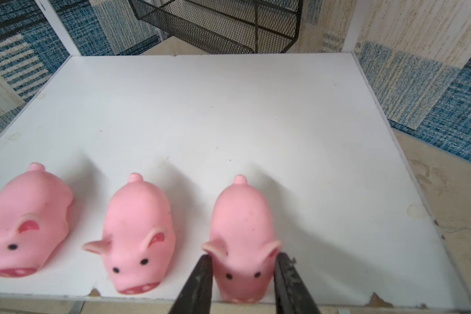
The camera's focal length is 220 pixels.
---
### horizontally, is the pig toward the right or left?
Left

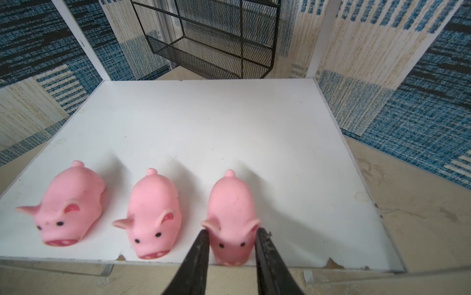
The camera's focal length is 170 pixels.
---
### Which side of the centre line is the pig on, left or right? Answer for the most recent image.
Left

